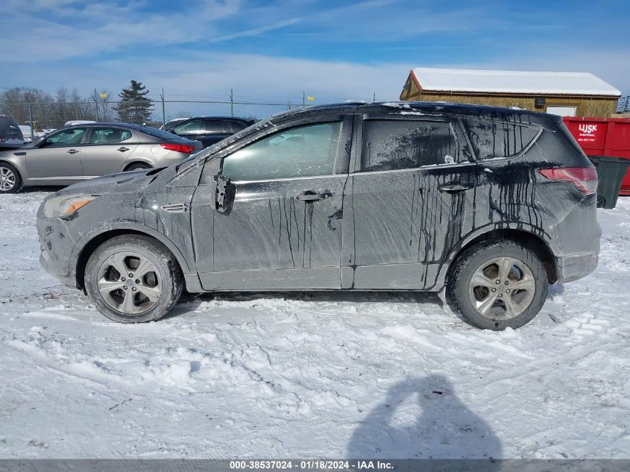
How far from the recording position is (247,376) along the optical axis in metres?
3.17

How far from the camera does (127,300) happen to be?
12.9 feet

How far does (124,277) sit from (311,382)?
1.85 metres

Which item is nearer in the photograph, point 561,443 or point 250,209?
point 561,443

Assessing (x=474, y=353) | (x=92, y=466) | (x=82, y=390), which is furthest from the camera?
(x=474, y=353)

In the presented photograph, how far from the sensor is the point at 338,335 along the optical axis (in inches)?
149

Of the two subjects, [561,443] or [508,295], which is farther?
[508,295]

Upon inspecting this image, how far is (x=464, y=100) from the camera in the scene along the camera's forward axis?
72.0 ft

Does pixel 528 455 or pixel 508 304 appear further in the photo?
pixel 508 304

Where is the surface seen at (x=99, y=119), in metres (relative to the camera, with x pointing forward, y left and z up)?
(23.75, 10.80, 5.83)

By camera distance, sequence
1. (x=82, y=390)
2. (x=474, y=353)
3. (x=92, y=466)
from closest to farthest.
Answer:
(x=92, y=466), (x=82, y=390), (x=474, y=353)

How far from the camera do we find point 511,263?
150 inches

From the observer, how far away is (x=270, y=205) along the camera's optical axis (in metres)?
3.75

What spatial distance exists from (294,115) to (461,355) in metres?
2.27

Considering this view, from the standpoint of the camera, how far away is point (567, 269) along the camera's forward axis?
12.7ft

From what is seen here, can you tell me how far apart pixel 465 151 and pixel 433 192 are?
438 mm

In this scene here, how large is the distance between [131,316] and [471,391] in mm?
2716

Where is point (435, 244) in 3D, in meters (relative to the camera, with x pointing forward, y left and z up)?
(3.82, -0.97, -0.07)

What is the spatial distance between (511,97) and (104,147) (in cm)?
1942

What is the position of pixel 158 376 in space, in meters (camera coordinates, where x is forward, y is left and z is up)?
(3.16, 1.05, -0.94)

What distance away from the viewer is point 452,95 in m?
22.1

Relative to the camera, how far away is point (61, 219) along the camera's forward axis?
13.0 feet

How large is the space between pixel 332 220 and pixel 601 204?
8510mm
